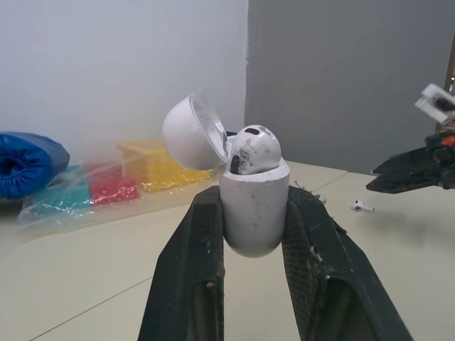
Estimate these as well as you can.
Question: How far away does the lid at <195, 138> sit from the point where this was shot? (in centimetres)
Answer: It's 7.1 cm away.

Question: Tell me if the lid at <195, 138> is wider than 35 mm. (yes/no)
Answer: no

